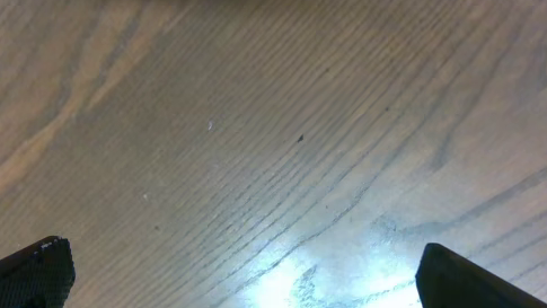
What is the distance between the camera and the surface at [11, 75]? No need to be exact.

It's 24 centimetres away.

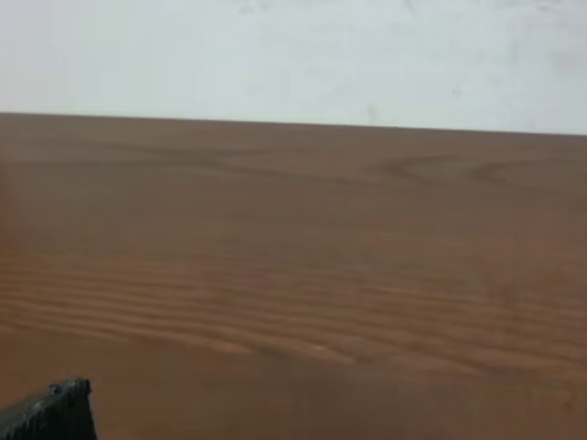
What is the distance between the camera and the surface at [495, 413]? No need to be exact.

It's 28 centimetres away.

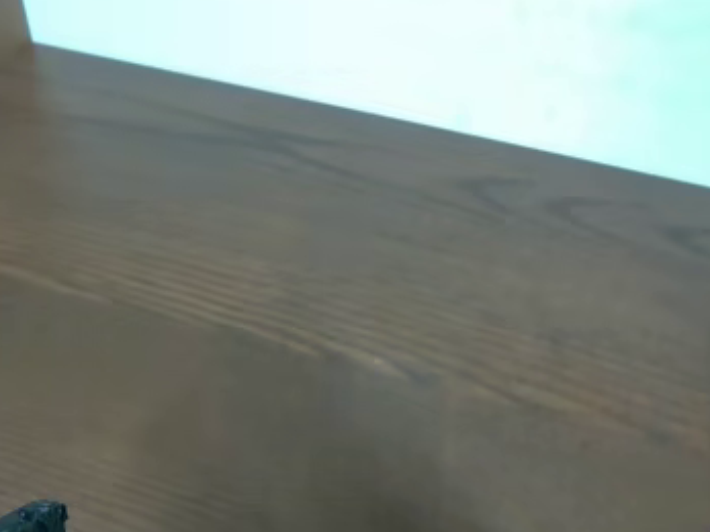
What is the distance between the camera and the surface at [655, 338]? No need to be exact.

It's 49 centimetres away.

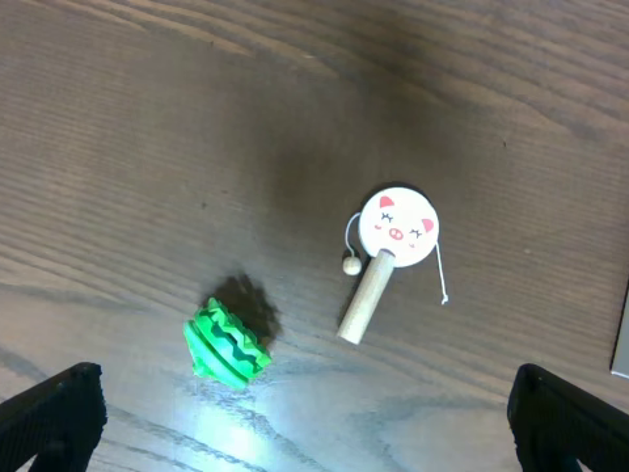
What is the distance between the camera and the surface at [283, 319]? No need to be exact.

It's 27 centimetres away.

